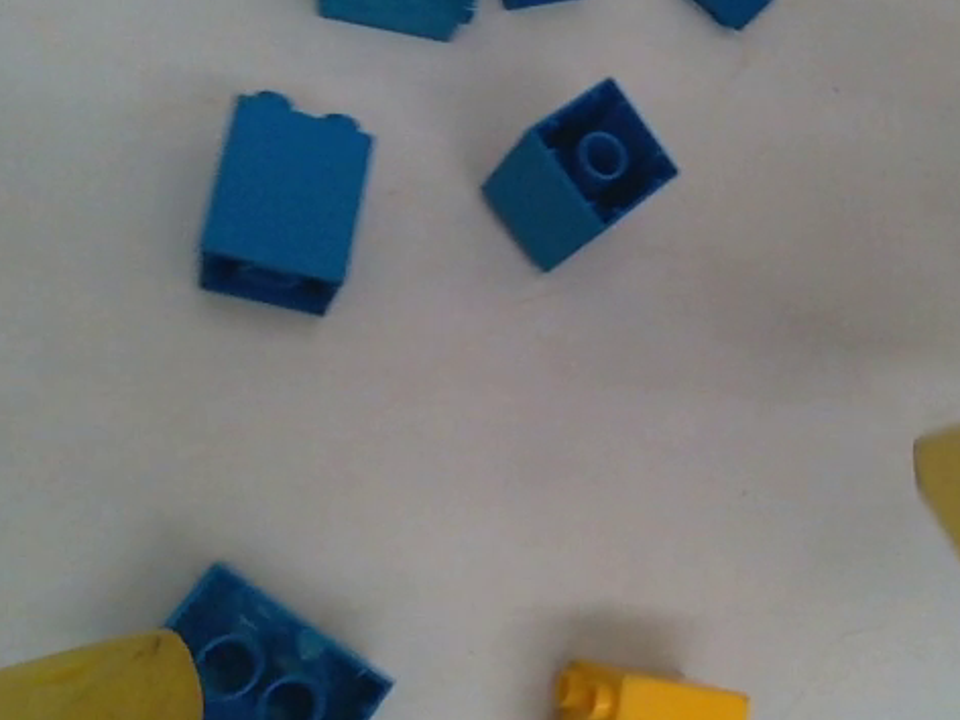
If the gripper were lined up over the blue lego at [586, 161] but meant to reach the blue brick at [291, 698], which way should it shift in the image, right or left?
Left.

If the photo is cropped starting at the lower edge, would the blue lego at [586, 161] be removed before the blue brick at [291, 698]?
No.

Which has fewer pixel columns between it and the image's right edge: the blue lego at [586, 161] or the blue brick at [291, 698]?
The blue lego.

